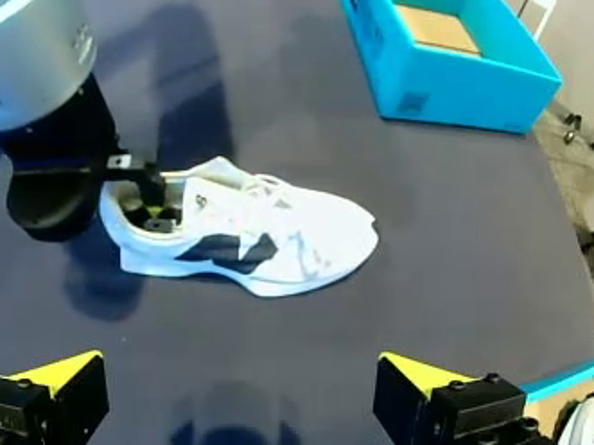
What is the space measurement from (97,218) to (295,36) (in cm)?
46.0

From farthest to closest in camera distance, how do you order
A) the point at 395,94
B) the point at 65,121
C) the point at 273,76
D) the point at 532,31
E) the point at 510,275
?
the point at 532,31 → the point at 273,76 → the point at 395,94 → the point at 510,275 → the point at 65,121

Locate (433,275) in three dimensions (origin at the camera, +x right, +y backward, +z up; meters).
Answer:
(0.170, -0.446, -0.065)

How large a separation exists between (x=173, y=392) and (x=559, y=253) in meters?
0.576

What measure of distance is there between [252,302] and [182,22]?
0.532 m

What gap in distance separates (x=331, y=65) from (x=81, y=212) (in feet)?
1.630

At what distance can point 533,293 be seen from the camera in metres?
0.457

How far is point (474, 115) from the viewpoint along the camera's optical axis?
0.550 metres

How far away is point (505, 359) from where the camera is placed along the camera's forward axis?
1.338 feet

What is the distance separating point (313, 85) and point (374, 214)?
23.4 cm

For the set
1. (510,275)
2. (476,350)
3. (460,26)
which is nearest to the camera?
(476,350)

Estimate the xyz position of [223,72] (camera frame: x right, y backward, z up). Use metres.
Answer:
(-0.111, -0.555, 0.237)

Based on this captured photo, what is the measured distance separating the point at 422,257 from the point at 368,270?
0.076 metres

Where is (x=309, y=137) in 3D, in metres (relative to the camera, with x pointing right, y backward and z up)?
(0.019, -0.515, 0.117)

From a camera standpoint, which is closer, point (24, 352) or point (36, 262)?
point (24, 352)

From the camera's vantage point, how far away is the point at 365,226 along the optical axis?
15.76 inches

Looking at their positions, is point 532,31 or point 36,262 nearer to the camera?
point 36,262

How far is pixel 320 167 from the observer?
1.617 feet

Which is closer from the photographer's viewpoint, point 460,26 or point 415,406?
point 415,406

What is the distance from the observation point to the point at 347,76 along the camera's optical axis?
0.587m

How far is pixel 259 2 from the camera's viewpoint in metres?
0.669

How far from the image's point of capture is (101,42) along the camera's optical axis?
568 millimetres

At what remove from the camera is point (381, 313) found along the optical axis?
0.415m
